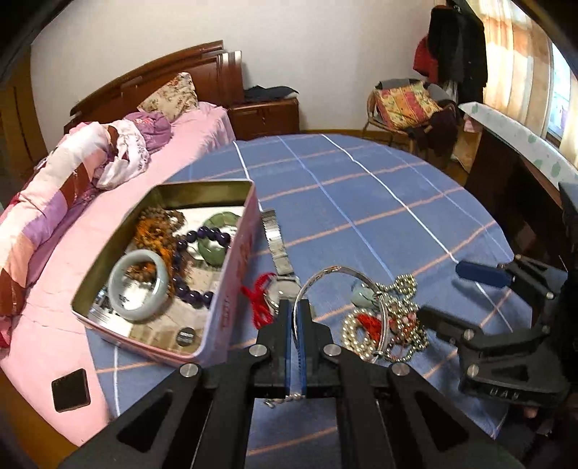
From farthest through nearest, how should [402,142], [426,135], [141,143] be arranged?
[402,142]
[426,135]
[141,143]

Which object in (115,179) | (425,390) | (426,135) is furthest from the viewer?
(426,135)

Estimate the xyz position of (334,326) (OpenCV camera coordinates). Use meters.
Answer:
(0.035, 0.062, 0.171)

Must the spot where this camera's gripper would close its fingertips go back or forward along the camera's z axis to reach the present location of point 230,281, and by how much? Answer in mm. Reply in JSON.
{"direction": "forward", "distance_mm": 35}

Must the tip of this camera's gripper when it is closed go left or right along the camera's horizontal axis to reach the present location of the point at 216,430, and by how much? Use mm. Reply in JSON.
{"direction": "left", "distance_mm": 19}

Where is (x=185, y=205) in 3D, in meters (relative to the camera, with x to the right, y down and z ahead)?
(-0.142, -0.059, 0.272)

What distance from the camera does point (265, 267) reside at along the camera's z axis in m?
0.216

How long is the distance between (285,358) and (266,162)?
33.2cm

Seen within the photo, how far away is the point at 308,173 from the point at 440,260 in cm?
22.3

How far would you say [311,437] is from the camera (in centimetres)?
10.9

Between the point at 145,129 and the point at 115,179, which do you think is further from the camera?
the point at 145,129

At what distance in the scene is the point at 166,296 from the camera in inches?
7.29

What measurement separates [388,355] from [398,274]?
0.278ft

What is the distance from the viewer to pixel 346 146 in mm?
387

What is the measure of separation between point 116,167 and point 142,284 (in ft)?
2.717

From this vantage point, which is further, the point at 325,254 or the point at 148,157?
the point at 148,157

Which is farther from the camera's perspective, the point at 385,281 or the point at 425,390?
the point at 385,281

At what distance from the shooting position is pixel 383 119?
1166mm

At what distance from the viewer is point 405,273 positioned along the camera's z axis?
0.658ft

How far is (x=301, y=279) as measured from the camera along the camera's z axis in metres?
0.205

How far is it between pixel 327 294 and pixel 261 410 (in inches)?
4.41

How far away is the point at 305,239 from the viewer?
23.9 centimetres

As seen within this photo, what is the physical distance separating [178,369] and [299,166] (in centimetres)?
33.2

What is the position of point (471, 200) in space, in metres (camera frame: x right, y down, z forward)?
(0.298, -0.081, 0.272)

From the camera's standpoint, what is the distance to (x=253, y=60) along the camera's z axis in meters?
1.359

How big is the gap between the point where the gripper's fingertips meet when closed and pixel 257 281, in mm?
76

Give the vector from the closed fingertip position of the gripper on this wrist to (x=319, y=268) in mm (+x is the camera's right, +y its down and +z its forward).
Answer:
(28, -17, 82)
